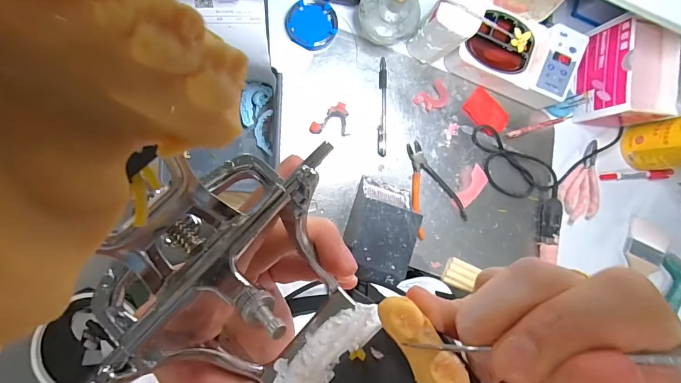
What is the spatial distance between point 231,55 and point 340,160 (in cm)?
52.3

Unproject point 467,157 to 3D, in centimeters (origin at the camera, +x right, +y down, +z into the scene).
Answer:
(20.9, -5.8, 62.8)

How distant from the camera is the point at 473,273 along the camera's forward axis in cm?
61.3

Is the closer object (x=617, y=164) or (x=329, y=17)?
(x=329, y=17)

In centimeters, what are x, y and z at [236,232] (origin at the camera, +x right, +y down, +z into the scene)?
(-3.4, 1.3, 12.1)

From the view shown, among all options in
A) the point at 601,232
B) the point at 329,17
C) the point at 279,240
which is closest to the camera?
the point at 279,240

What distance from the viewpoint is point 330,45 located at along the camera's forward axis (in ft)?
1.926

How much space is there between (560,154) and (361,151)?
1.144 feet

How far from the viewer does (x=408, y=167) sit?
24.01 inches

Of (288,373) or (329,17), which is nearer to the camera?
(288,373)

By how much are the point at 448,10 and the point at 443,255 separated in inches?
14.52

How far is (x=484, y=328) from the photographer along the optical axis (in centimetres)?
12.4

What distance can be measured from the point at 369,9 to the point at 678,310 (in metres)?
0.743

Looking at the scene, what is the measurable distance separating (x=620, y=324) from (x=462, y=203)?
0.526m

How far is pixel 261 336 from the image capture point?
180 mm

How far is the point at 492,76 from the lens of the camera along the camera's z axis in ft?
1.940

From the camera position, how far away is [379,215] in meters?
0.515

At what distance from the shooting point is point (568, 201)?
65.3cm

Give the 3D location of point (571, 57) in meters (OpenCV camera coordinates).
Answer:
(0.356, -0.209, 0.586)

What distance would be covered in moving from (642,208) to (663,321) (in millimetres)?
728

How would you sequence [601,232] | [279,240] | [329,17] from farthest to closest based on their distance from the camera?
[601,232], [329,17], [279,240]

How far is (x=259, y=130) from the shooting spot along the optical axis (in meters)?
0.549
